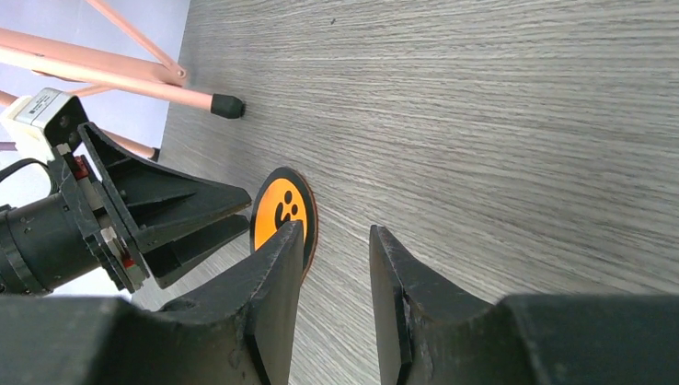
depth of the spot at pixel (634, 371) (inches):
1.2
estimated depth of the spot at pixel (452, 267) (inches):
7.2
estimated depth of the spot at pixel (405, 112) (inches):
8.4
closest between the spot at pixel (568, 10) and the spot at pixel (457, 312):
spot at pixel (457, 312)
estimated depth of the spot at pixel (556, 292) (inches):
6.0
viewer distance to the spot at pixel (309, 261) (inches):
10.2
est. distance the spot at pixel (556, 292) to the spot at pixel (309, 261) (inches):
5.8
